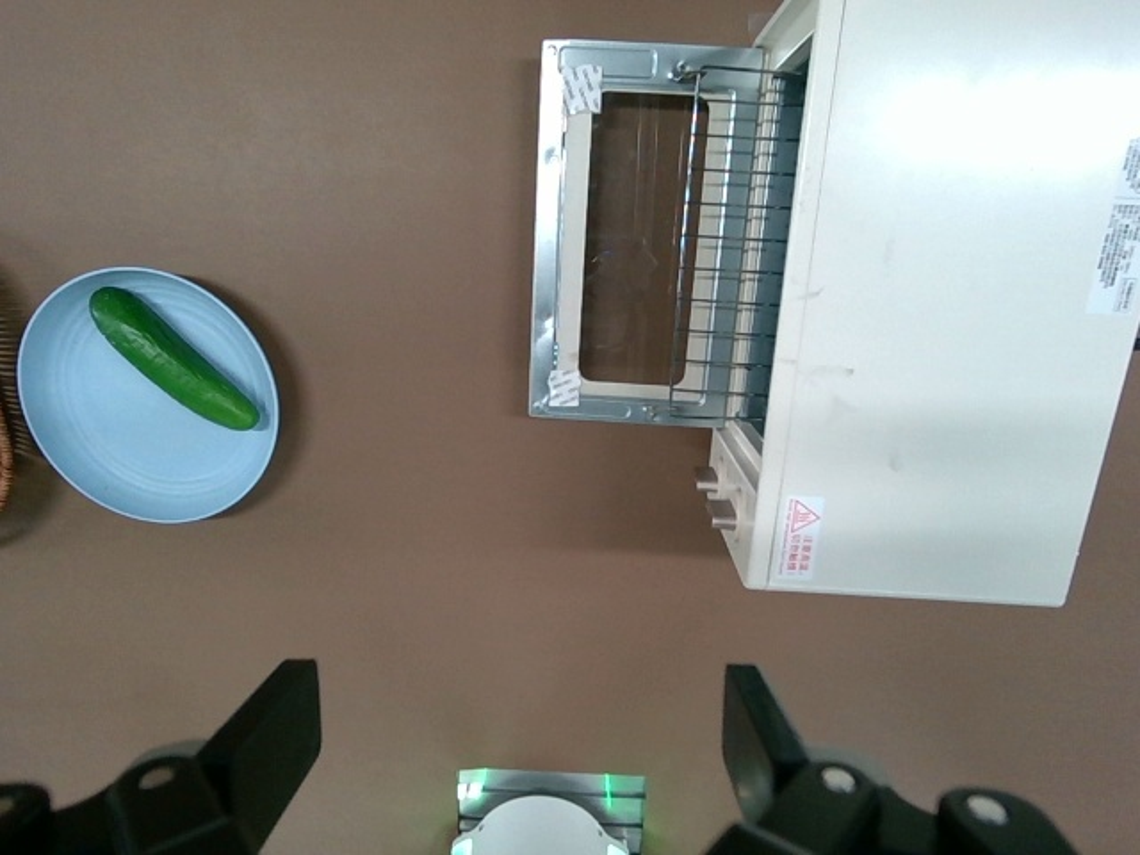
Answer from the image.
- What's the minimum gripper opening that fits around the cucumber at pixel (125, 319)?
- 4.0 cm
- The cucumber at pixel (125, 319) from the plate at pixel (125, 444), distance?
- 13.0 cm
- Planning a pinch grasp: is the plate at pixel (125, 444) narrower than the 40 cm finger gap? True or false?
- true
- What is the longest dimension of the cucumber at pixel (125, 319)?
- 15.8 cm
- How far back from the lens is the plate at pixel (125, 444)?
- 61.9 cm
